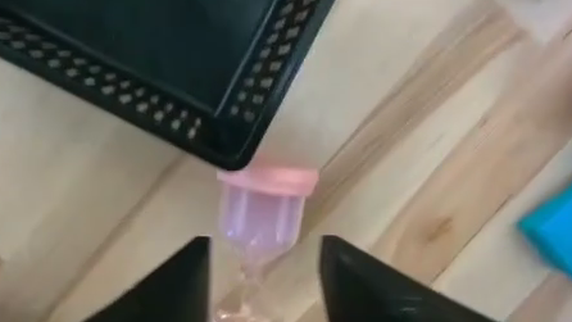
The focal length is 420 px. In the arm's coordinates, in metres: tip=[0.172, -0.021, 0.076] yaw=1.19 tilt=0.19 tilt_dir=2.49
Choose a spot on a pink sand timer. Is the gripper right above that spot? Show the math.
Pink sand timer: pixel (266, 194)
Where the gripper would land: (248, 203)
Error right in the image: about 0.006 m
Error up in the image: about 0.004 m
Image right, in the arm's axes = (cos(yaw), sin(yaw)) = (cos(1.19), sin(1.19)) = (0.372, 0.928)
Image up, in the arm's axes = (-sin(yaw), cos(yaw)) = (-0.928, 0.372)
Move = error right * image right + error up * image up = 0.006 * (0.372, 0.928) + 0.004 * (-0.928, 0.372) = (-0.001, 0.007) m
New position = tip + move = (0.172, -0.021) + (-0.001, 0.007) = (0.171, -0.014) m
Length of the move = sqrt((-0.001)^2 + 0.007^2) = 0.007 m
Lined up (within 0.02 m)? 0.007 < 0.02, so yes
